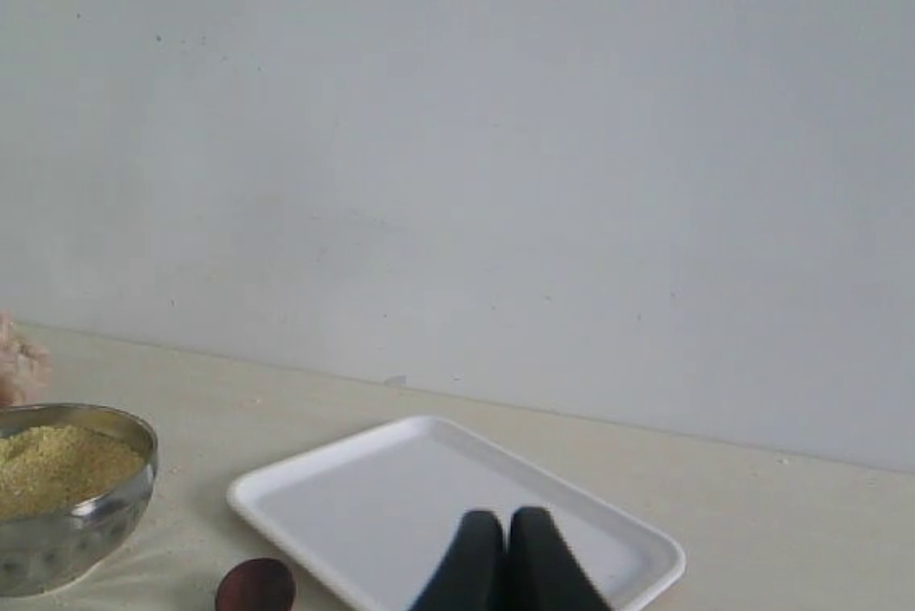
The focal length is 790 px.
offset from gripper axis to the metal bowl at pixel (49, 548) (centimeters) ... 22.4 left, then 15.6 down
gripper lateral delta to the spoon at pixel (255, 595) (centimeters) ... 13.5 left
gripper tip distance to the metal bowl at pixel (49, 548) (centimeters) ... 36.1
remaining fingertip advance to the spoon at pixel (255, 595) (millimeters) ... 259
